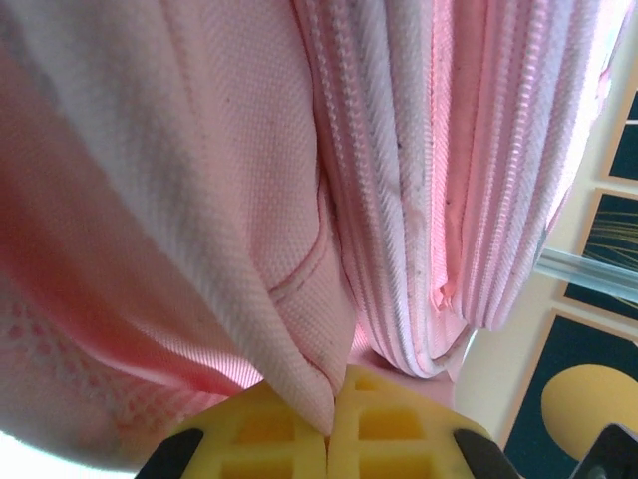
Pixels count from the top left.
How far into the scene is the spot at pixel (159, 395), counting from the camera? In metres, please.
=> 0.080 metres.
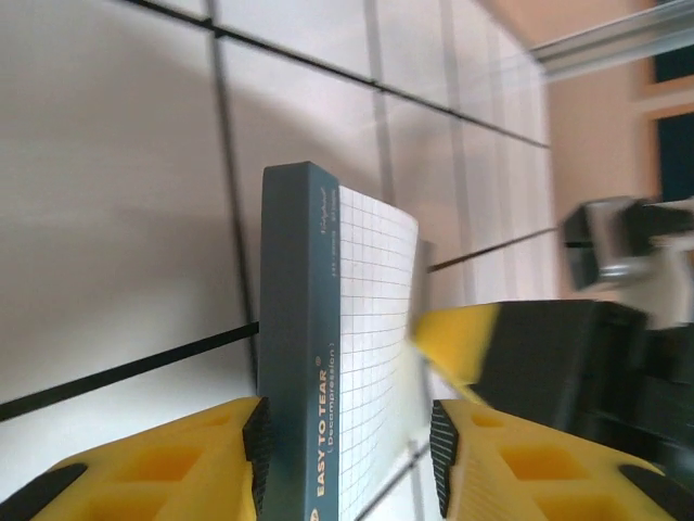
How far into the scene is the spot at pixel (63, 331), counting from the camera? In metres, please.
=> 0.101 metres.
